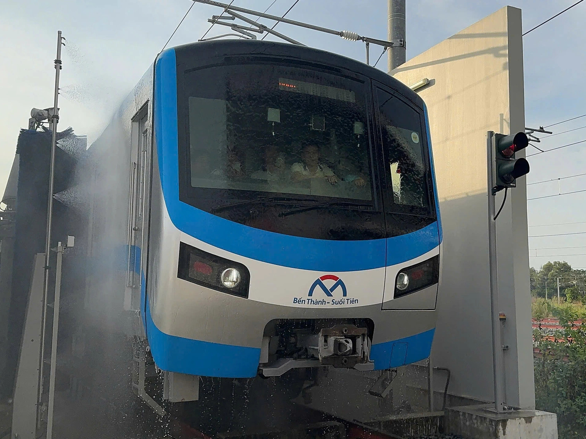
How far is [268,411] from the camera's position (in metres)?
6.14

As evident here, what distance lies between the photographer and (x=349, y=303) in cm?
452

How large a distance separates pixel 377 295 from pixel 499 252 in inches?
95.8

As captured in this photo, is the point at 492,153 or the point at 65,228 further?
the point at 65,228

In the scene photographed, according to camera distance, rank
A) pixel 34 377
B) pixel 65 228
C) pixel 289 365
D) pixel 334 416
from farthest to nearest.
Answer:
1. pixel 65 228
2. pixel 334 416
3. pixel 34 377
4. pixel 289 365

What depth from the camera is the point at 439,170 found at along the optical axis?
7.53 meters

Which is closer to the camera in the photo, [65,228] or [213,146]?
[213,146]

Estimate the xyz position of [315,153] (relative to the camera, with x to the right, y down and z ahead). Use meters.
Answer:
(0.17, -0.51, 4.77)

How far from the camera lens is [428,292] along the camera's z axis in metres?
5.01

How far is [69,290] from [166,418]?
2.33 metres

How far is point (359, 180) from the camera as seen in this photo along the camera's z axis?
16.0 ft

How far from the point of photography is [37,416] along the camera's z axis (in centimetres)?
529

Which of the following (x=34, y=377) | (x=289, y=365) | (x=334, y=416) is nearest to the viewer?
(x=289, y=365)

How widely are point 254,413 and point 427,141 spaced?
10.2 ft

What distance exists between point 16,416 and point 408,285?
3.45 meters

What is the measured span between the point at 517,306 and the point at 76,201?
5368 millimetres

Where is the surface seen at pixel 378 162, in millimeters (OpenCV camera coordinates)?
(698, -469, 4978)

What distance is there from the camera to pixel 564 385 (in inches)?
313

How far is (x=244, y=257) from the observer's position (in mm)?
4238

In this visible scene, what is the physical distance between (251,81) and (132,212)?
1.61 meters

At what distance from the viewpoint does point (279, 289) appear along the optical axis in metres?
4.31

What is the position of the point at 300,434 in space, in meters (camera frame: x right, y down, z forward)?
(0.06, 1.87, 5.32)
